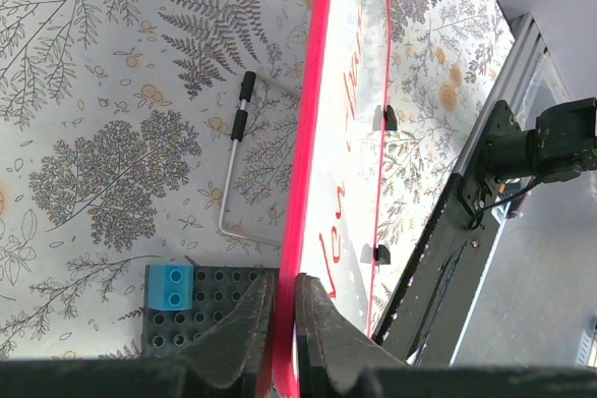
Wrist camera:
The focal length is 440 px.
gripper has to go left to reach the blue block? Answer yes or no.
Yes.

Moving forward 23 cm along where it's aimed, does the hand stay short of the blue block? Answer yes or no.
No.

